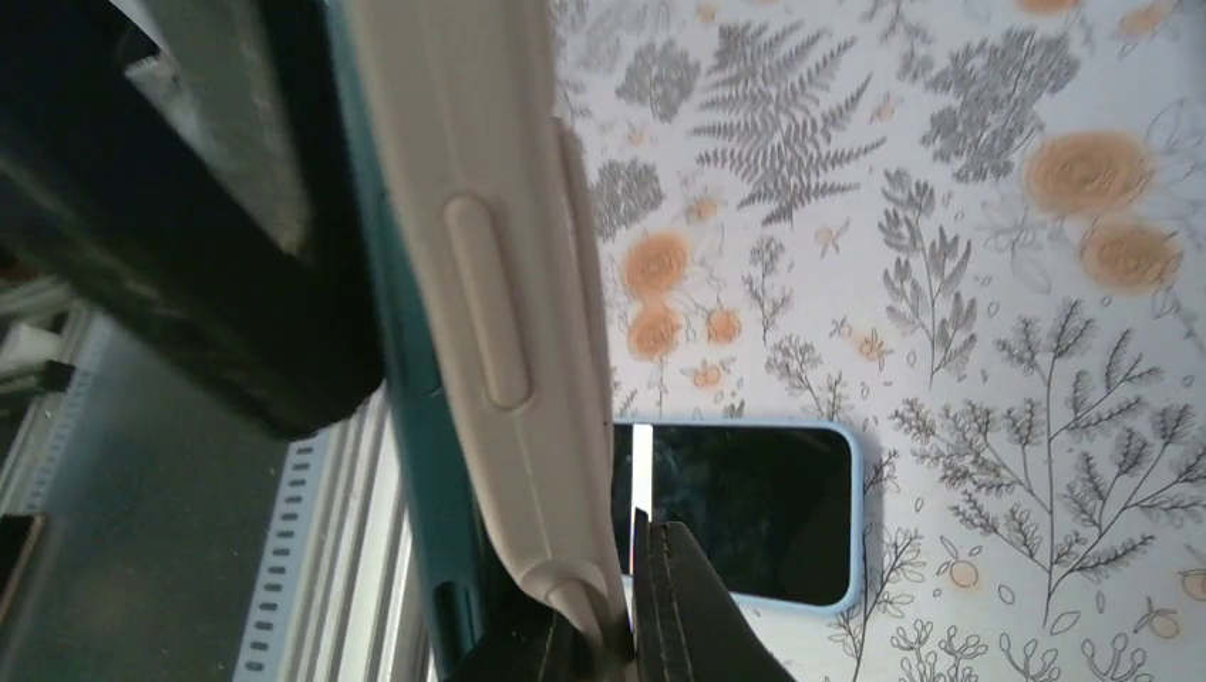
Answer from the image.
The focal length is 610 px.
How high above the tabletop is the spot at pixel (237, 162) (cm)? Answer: 24.9
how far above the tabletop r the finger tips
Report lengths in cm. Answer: 18.0
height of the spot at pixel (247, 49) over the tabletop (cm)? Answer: 25.2
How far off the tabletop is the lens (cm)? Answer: 27.0
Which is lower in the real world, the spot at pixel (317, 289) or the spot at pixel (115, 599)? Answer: spot at pixel (115, 599)
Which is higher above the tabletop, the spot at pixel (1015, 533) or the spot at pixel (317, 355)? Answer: spot at pixel (317, 355)
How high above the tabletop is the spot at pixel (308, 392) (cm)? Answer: 23.9
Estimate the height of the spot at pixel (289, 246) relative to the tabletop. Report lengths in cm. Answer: 24.4
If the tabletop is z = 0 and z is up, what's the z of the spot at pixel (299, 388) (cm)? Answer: 24.0
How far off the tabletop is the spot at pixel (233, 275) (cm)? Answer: 24.7
